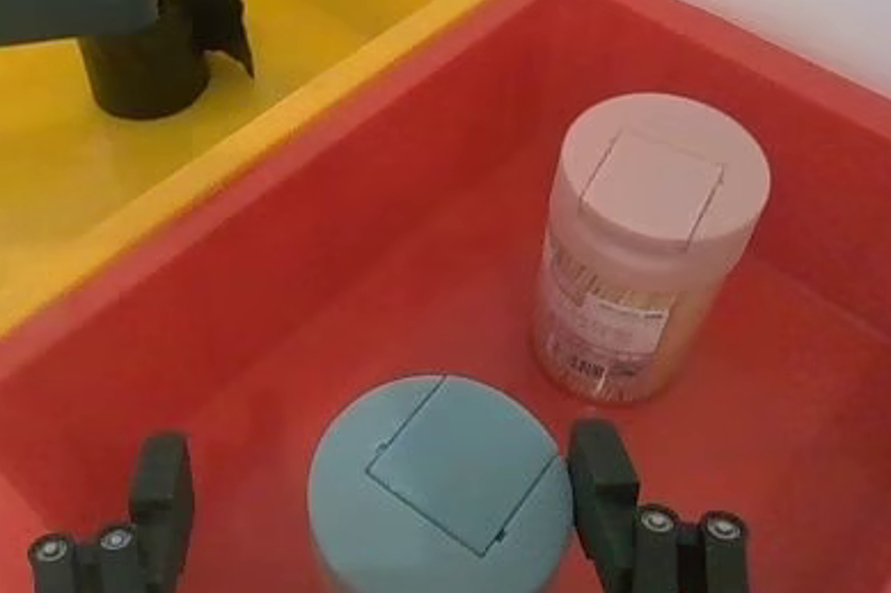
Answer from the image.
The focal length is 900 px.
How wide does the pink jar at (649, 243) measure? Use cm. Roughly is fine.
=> 5cm
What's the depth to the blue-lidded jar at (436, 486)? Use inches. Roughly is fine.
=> 6in
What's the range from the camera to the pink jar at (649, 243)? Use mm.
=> 206mm
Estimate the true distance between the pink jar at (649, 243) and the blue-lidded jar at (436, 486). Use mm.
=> 84mm
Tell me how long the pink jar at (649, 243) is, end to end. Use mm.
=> 86mm
